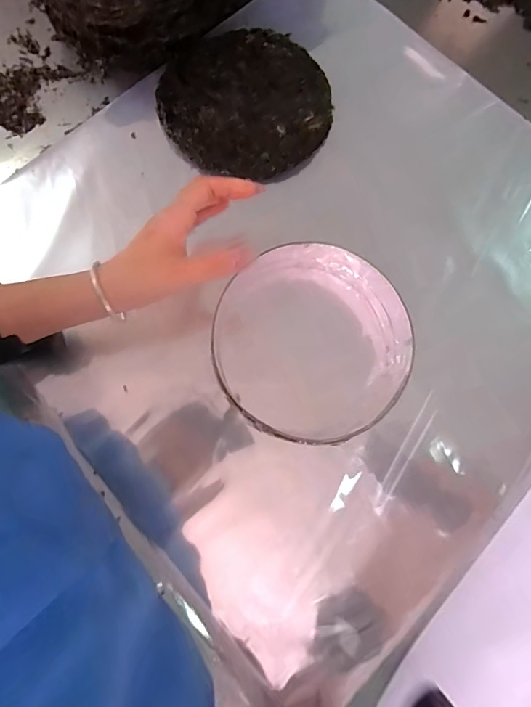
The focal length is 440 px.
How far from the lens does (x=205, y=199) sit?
337mm

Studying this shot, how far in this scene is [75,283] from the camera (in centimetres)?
33.5

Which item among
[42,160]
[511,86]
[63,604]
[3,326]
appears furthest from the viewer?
[511,86]

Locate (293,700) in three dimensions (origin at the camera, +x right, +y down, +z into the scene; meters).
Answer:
(0.020, 0.286, 0.452)

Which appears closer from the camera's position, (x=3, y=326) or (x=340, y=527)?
(x=3, y=326)

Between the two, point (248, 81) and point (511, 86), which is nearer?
point (248, 81)

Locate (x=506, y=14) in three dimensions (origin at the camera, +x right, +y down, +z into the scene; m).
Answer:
(0.317, -0.454, 0.517)

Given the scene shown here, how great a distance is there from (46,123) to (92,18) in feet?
0.410

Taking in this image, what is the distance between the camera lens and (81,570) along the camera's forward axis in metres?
0.265

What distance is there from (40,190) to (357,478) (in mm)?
431

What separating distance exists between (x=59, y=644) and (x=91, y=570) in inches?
1.79

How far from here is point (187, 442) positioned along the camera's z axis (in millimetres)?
454

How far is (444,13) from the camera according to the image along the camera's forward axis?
0.507 meters

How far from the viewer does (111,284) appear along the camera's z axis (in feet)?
1.075

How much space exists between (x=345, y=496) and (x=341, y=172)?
1.127ft

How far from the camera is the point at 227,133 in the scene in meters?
0.443

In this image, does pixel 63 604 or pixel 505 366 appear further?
pixel 505 366

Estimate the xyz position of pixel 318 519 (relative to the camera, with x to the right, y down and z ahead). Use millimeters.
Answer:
(45, 138, 442)

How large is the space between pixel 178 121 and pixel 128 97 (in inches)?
2.68

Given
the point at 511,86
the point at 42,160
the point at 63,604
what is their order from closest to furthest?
the point at 63,604, the point at 42,160, the point at 511,86

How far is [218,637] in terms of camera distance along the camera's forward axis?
0.419 meters

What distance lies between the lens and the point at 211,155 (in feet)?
1.433

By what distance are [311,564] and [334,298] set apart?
25.2cm
